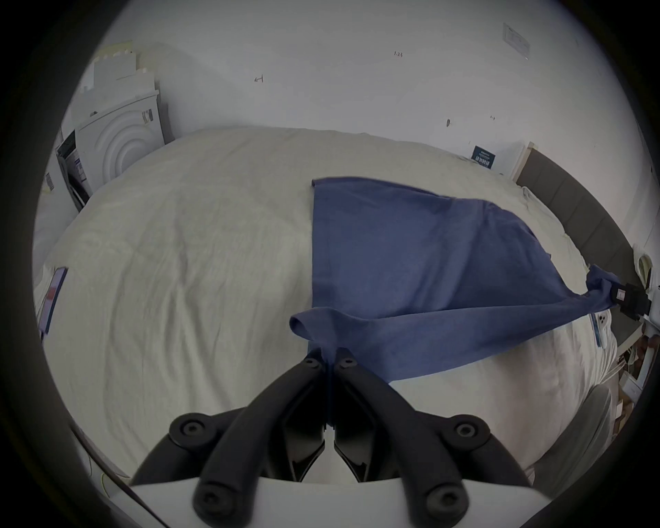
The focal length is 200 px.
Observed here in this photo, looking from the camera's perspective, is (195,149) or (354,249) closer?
(354,249)

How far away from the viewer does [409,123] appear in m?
0.77

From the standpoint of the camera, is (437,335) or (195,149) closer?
(437,335)

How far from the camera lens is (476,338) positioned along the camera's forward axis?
162 millimetres

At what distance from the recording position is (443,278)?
8.77 inches

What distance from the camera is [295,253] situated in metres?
0.24

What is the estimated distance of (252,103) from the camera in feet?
2.36

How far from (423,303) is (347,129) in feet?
3.14

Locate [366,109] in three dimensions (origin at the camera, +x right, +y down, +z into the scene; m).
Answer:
(0.175, -0.755, 0.742)

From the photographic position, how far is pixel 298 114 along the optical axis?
2.542 ft

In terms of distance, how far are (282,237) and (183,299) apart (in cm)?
14.9

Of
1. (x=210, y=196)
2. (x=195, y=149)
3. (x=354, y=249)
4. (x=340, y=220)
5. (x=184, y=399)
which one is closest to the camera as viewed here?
(x=184, y=399)

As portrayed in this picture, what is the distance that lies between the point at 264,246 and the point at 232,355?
0.14 metres

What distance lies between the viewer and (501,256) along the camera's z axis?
259 millimetres

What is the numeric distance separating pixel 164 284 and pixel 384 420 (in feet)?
0.87

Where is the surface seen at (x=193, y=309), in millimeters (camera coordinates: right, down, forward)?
(-149, 48, 175)

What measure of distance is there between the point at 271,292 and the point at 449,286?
0.698 ft

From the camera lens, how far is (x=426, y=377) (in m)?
0.15

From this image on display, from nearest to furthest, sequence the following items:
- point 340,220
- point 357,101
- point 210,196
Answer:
point 340,220, point 210,196, point 357,101

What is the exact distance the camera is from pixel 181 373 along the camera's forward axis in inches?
5.16

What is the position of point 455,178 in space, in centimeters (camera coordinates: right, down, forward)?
(41.3, -28.4, 51.9)

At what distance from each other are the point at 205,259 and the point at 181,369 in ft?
0.45
